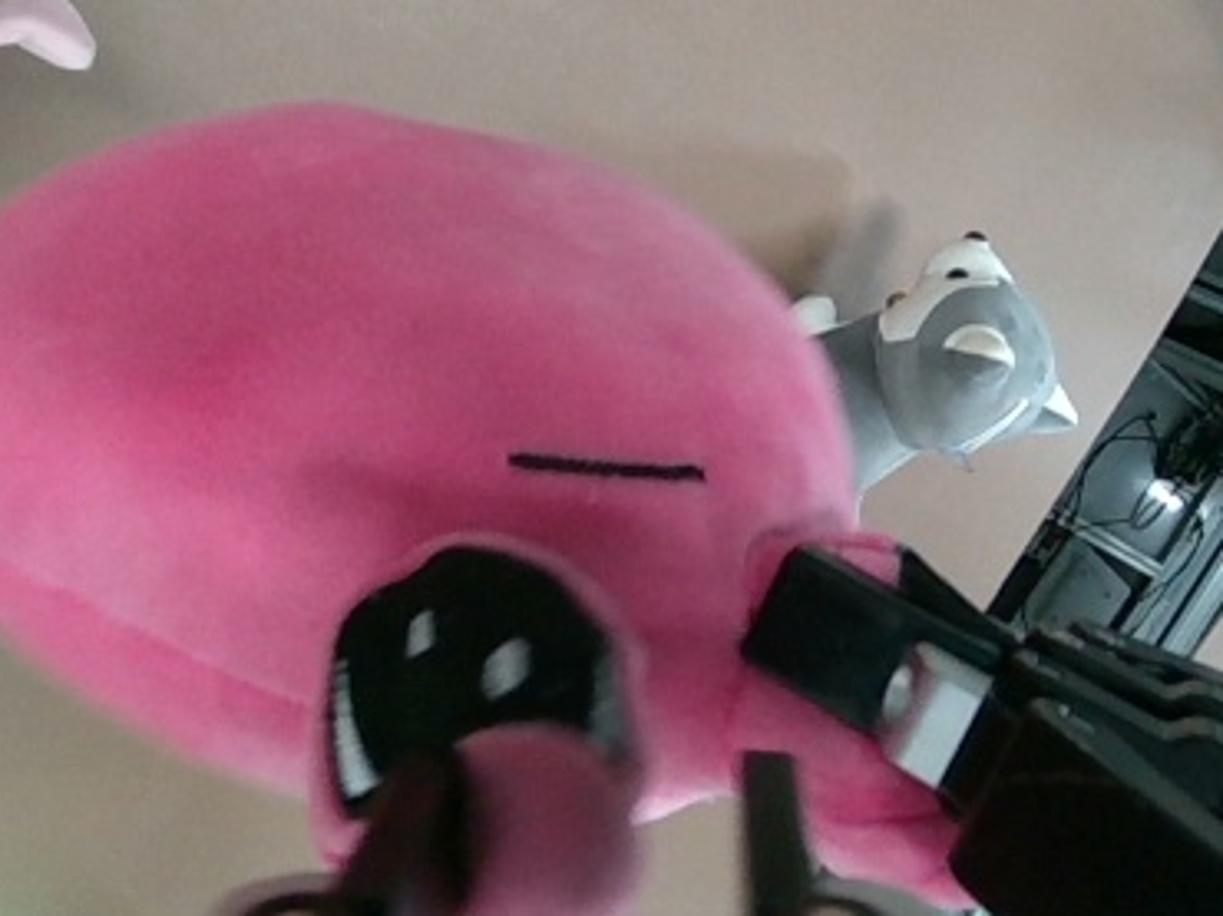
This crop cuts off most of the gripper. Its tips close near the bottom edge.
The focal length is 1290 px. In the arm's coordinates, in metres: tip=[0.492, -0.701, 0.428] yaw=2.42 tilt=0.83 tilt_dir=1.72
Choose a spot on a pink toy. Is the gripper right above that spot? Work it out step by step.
Pink toy: at (282, 375)
Spot straight below the gripper: (331, 585)
Error right in the image: about 0.009 m, after correcting for the viewing angle (in raw pixels, the point is left of the landing spot)
Error up in the image: about 0.025 m
Image right, in the arm's axes = (cos(yaw), sin(yaw)) = (cos(2.42), sin(2.42)) = (-0.751, 0.661)
Image up, in the arm's axes = (-sin(yaw), cos(yaw)) = (-0.661, -0.751)
Move = error right * image right + error up * image up = 0.009 * (-0.751, 0.661) + 0.025 * (-0.661, -0.751) = (-0.023, -0.013) m
New position = tip + move = (0.492, -0.701) + (-0.023, -0.013) = (0.469, -0.714) m
Distance to move = sqrt((-0.023)^2 + (-0.013)^2) = 0.026 m
Lined up (within 0.02 m)? 0.026 >= 0.02, so no
